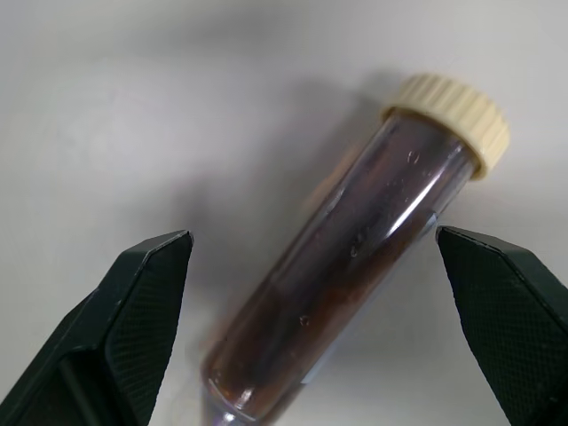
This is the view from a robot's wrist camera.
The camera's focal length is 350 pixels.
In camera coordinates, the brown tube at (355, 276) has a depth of 3.6 inches.
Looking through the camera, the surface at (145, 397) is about 2.6 inches away.
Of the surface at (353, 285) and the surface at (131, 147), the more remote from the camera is the surface at (131, 147).
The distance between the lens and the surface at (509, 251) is 2.9 inches.
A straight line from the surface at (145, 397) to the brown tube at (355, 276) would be 2.2 inches long.
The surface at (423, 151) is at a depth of 3.6 inches.
